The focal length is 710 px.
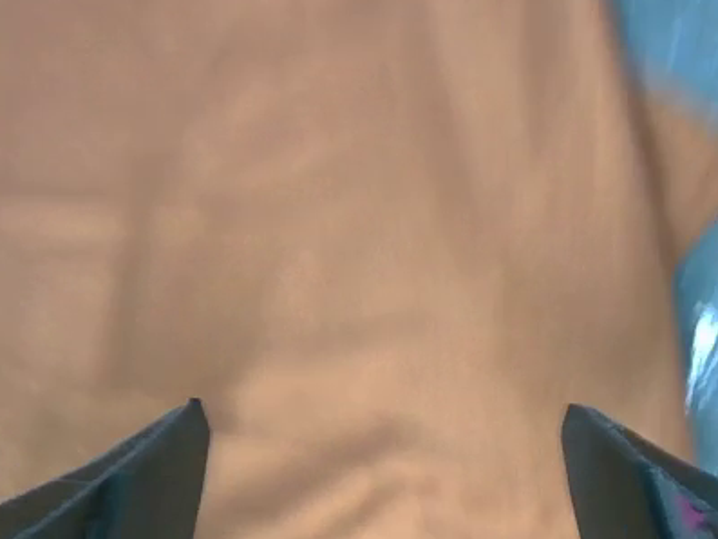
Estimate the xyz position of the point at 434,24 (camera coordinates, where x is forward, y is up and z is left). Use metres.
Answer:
(0.237, 0.080, -0.025)

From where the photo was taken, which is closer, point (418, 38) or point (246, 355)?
point (418, 38)

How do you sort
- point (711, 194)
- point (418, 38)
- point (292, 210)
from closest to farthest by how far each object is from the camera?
point (711, 194), point (418, 38), point (292, 210)

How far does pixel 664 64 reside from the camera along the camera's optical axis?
214 mm

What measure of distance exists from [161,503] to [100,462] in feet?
0.044

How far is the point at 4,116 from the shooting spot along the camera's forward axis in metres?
0.305

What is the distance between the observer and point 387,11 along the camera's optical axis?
0.243 meters

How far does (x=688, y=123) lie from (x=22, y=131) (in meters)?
0.255

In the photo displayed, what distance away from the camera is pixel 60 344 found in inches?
12.03

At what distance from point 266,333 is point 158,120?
0.092 metres

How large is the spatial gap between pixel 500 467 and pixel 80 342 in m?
0.182

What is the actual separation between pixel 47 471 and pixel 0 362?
53mm

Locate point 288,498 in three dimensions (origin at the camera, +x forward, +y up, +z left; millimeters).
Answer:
(273, -90, 28)

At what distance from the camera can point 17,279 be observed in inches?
12.24

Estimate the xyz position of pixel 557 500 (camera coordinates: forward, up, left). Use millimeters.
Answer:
(236, -80, -69)

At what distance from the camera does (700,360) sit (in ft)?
0.709

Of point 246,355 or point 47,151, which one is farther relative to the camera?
point 47,151

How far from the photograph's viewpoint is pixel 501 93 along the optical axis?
23.2cm

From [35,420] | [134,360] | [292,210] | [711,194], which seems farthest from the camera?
[35,420]

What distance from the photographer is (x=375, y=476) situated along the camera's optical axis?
0.259m

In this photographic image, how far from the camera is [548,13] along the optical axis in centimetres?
22.5

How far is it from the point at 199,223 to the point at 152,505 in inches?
6.79

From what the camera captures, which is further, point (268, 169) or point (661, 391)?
point (268, 169)
